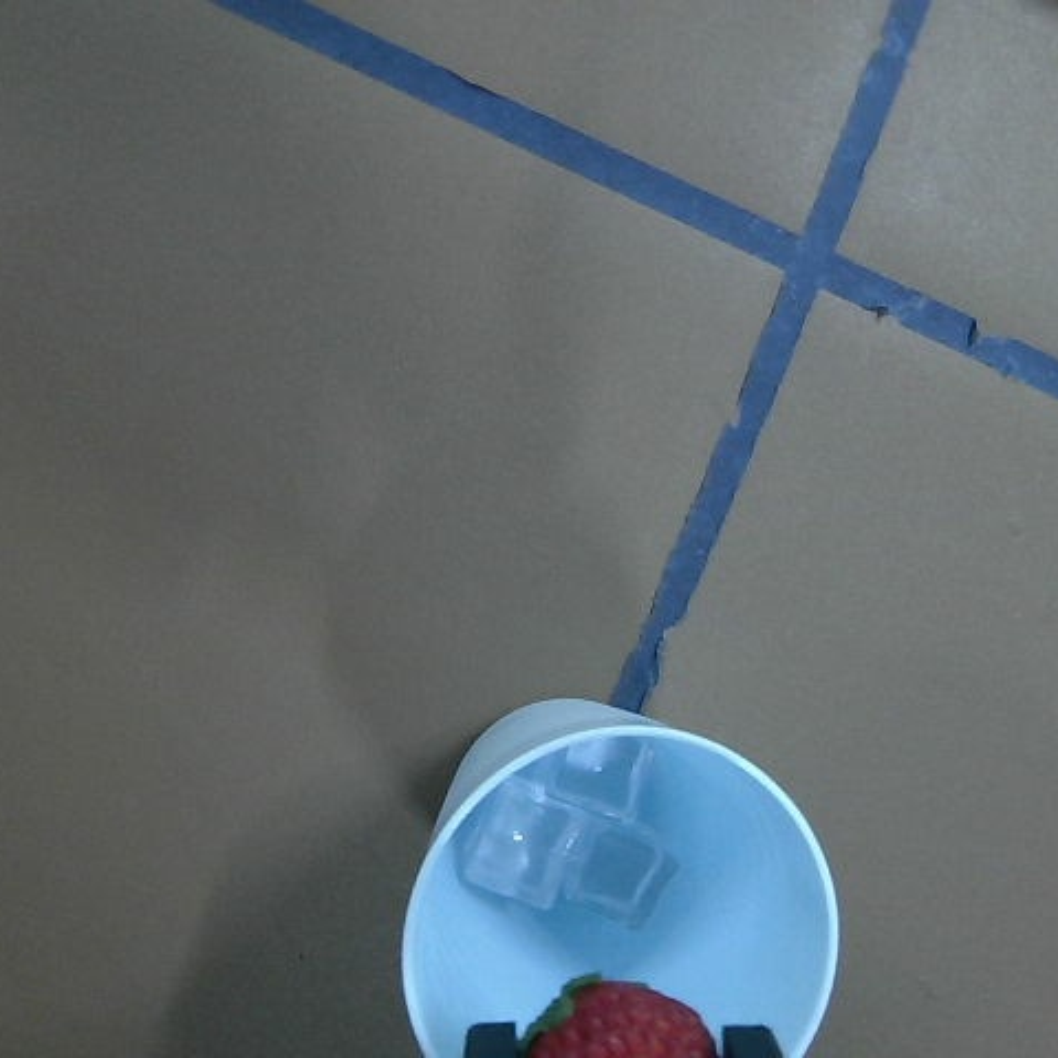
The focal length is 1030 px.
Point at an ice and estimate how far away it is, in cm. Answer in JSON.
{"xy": [600, 772], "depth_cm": 25.2}
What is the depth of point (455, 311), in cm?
25.4
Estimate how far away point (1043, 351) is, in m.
0.273
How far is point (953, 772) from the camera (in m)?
0.273
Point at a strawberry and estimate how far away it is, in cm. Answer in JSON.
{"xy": [600, 1019], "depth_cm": 15.8}
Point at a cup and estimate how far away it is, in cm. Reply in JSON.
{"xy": [737, 937], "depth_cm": 21.7}
